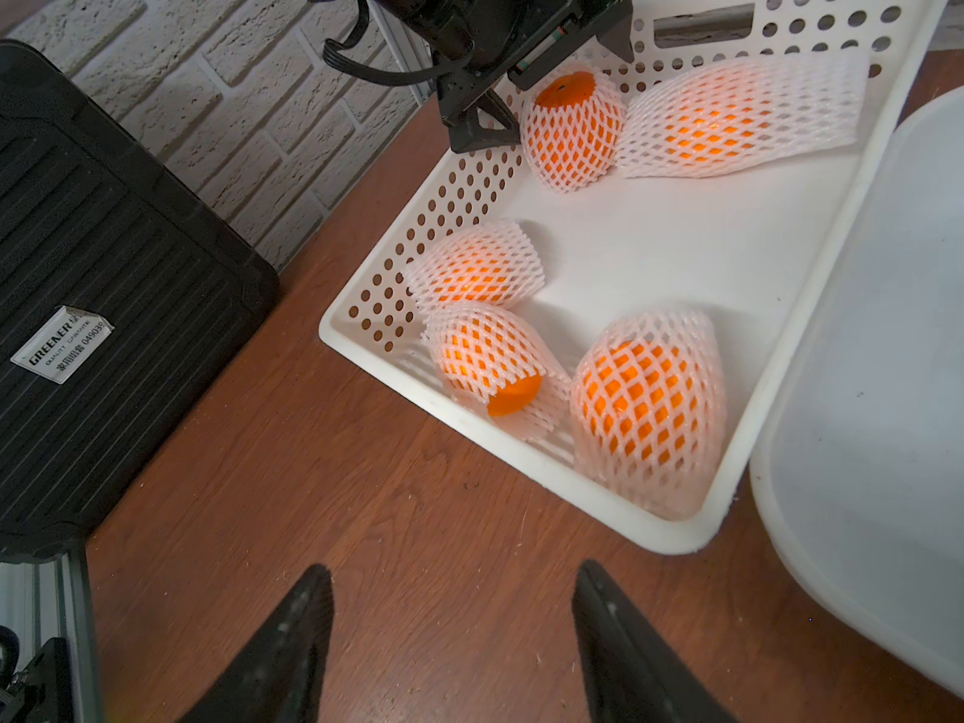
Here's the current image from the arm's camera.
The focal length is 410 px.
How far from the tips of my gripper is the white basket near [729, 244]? About 10.6 inches
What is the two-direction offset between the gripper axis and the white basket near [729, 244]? Right by 6.9 inches and up by 1.2 inches
